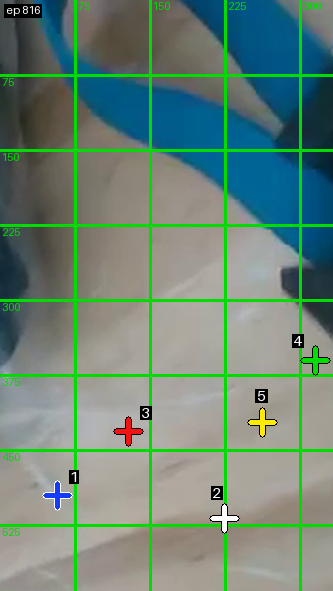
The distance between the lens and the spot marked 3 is 123 millimeters.
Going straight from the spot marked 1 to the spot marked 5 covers 56 millimeters.
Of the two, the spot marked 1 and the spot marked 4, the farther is the spot marked 1.
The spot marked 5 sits 103 millimeters from the camera.
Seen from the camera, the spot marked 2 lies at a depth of 110 millimeters.
